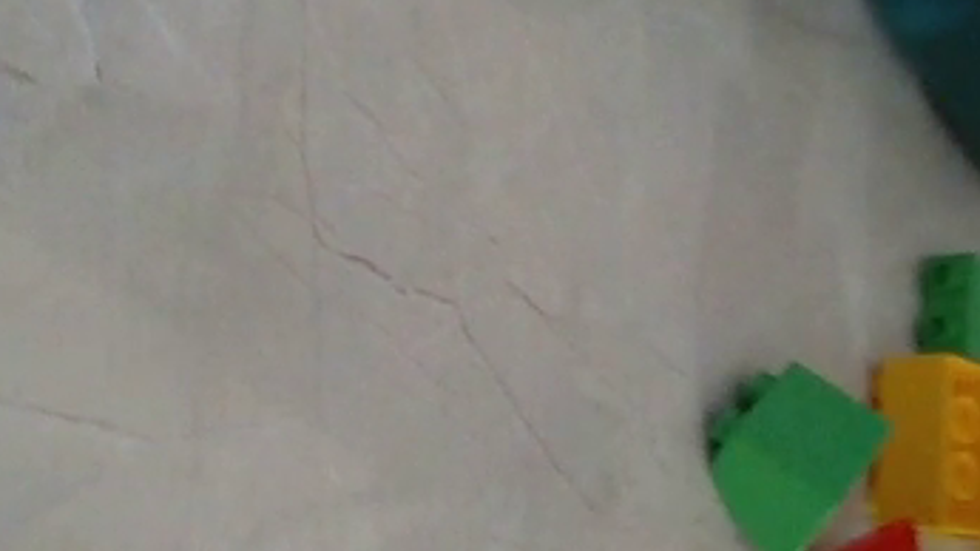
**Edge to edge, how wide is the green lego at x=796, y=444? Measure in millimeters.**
35mm

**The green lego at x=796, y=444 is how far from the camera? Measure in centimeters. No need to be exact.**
26cm

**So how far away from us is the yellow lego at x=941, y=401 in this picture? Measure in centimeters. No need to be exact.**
30cm

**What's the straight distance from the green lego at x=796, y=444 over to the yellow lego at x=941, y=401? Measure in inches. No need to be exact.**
3in

